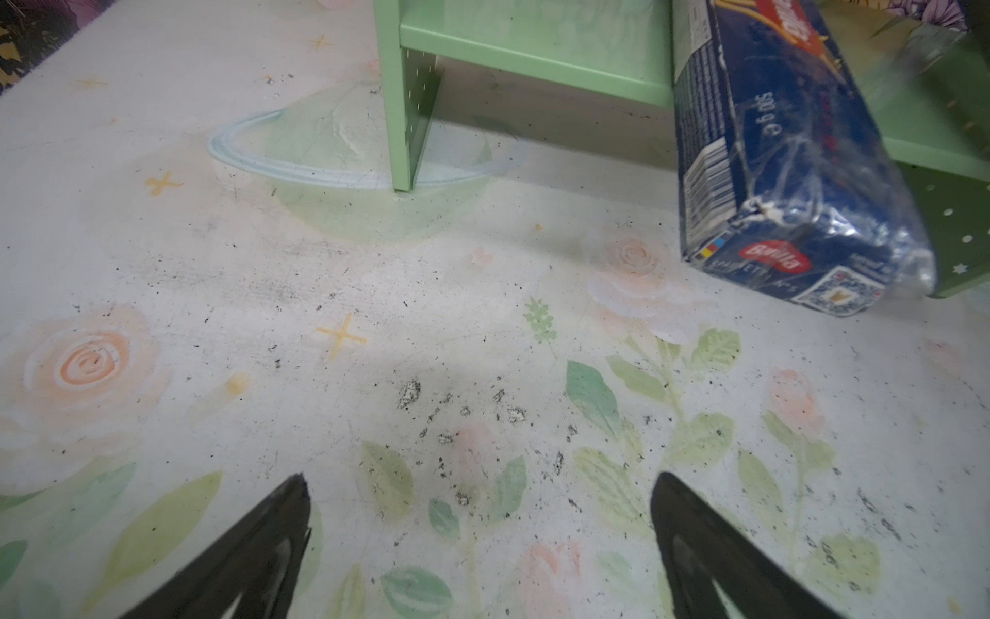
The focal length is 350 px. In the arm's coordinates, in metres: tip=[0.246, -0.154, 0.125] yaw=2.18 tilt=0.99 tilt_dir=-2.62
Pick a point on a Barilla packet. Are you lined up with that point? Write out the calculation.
Barilla packet: at (802, 224)
Going straight down, the gripper lands at: (458, 504)
Offset right in the picture ≈ 0.100 m
Offset up in the picture ≈ 0.073 m
Picture right, in the arm's axes = (cos(yaw), sin(yaw)) = (cos(2.18), sin(2.18)) = (-0.572, 0.820)
Picture up, in the arm's axes = (-sin(yaw), cos(yaw)) = (-0.820, -0.572)
Move = offset right × picture right + offset up × picture up = 0.100 × (-0.572, 0.820) + 0.073 × (-0.820, -0.572) = (-0.117, 0.040) m
Goal = tip + move = (0.246, -0.154) + (-0.117, 0.040) = (0.129, -0.114) m
Distance to move = √((-0.117)² + 0.040²) = 0.124 m
Lined up (within 0.02 m)? 0.124 ≥ 0.02, so no
